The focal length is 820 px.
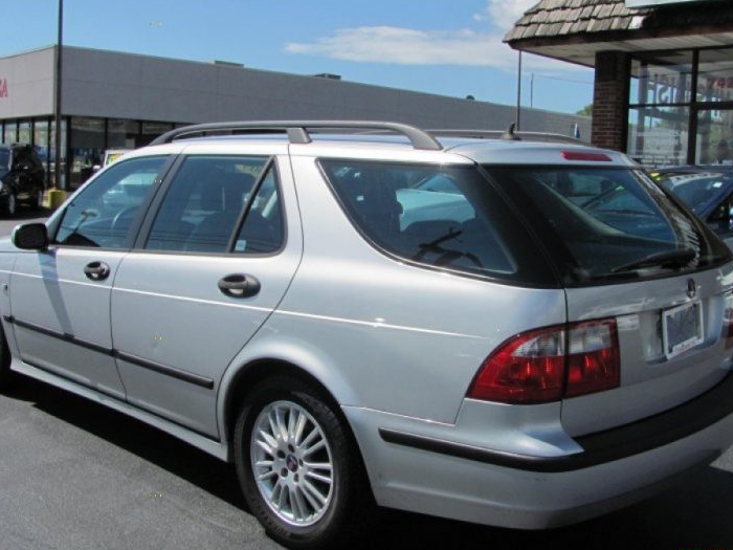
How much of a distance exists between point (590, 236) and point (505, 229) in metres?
0.47

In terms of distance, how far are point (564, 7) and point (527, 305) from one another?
1116cm

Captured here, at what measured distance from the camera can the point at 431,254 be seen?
2.97m

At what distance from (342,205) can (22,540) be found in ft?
6.26

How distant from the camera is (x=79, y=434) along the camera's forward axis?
4.68 meters

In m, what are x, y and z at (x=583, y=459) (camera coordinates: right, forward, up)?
(0.71, 2.69, -0.60)

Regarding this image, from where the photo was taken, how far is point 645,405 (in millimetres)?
3000

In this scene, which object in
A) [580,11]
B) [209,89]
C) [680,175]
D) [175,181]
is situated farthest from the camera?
[209,89]

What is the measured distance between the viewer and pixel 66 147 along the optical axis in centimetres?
3065

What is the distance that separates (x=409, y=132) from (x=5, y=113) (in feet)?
112

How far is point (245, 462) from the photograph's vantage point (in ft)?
11.4

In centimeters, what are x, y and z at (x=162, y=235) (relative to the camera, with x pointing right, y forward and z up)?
(-99, 401, 19)

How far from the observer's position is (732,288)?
11.8 feet

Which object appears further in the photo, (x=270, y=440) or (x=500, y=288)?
(x=270, y=440)

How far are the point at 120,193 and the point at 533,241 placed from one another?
102 inches

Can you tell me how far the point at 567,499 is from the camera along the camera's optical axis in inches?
105

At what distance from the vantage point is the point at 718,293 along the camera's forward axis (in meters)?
3.42

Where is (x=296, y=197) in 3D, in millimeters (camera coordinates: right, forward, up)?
(-291, 3435, 323)

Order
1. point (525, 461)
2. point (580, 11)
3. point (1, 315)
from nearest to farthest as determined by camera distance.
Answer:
1. point (525, 461)
2. point (1, 315)
3. point (580, 11)

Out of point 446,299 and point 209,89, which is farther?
point 209,89

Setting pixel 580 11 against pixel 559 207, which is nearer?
pixel 559 207

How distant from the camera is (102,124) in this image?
102 ft

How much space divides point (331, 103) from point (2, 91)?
1381 cm
